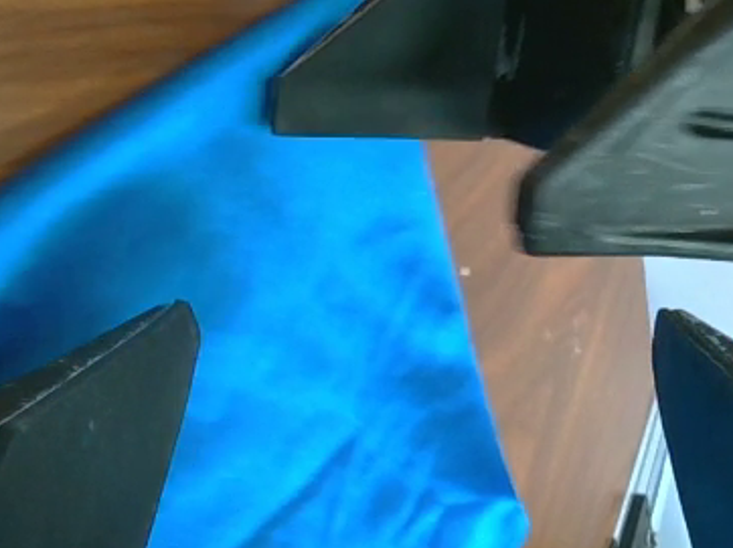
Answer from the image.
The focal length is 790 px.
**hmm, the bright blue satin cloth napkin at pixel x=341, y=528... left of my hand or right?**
left

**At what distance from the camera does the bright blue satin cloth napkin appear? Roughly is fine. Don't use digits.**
twenty-four centimetres

